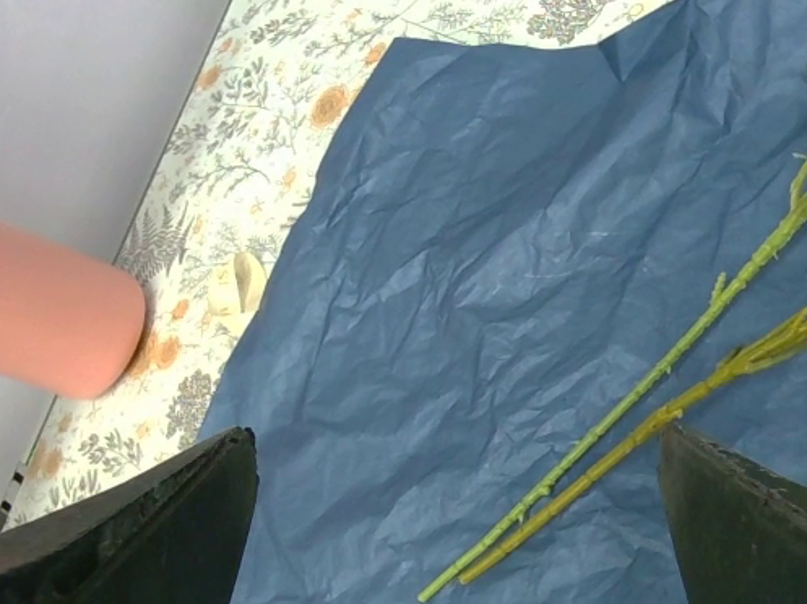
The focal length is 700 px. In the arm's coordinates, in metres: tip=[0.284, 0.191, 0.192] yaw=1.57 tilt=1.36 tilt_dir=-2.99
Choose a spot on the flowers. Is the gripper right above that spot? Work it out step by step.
Flowers: pixel (739, 283)
Where the gripper would land: (715, 554)
Offset right in the picture ≈ 0.032 m
Offset up in the picture ≈ 0.109 m
Picture right, in the arm's axes = (cos(yaw), sin(yaw)) = (cos(1.57), sin(1.57)) = (0.001, 1.000)
Picture up, in the arm's axes = (-sin(yaw), cos(yaw)) = (-1.000, 0.001)
Move = offset right × picture right + offset up × picture up = 0.032 × (0.001, 1.000) + 0.109 × (-1.000, 0.001) = (-0.109, 0.032) m
Goal = tip + move = (0.284, 0.191) + (-0.109, 0.032) = (0.175, 0.223) m
Distance to move = √((-0.109)² + 0.032²) = 0.114 m
Lined up (within 0.02 m)? 0.114 ≥ 0.02, so no
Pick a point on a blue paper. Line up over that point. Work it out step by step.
Blue paper: pixel (447, 202)
Where the gripper would land: (715, 554)
Offset right in the picture ≈ -0.129 m
Offset up in the picture ≈ 0.227 m
Picture right, in the arm's axes = (cos(yaw), sin(yaw)) = (cos(1.57), sin(1.57)) = (0.001, 1.000)
Picture up, in the arm's axes = (-sin(yaw), cos(yaw)) = (-1.000, 0.001)
Move = offset right × picture right + offset up × picture up = -0.129 × (0.001, 1.000) + 0.227 × (-1.000, 0.001) = (-0.227, -0.129) m
Goal = tip + move = (0.284, 0.191) + (-0.227, -0.129) = (0.057, 0.062) m
Distance to move = √((-0.227)² + (-0.129)²) = 0.261 m
Lined up before moving (within 0.02 m)? 0.261 ≥ 0.02, so no
